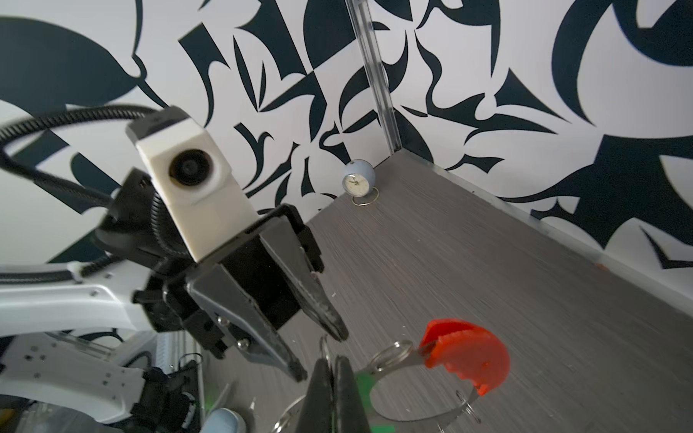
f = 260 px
* **the spot at pixel (x=555, y=52) distance from lens (metres):** 0.353
* **the spot at pixel (x=437, y=76) distance from lens (metres):** 0.542
* **the spot at pixel (x=410, y=97) distance from lens (metres):** 0.653
* **the spot at pixel (x=293, y=173) distance from lens (metres):** 0.727
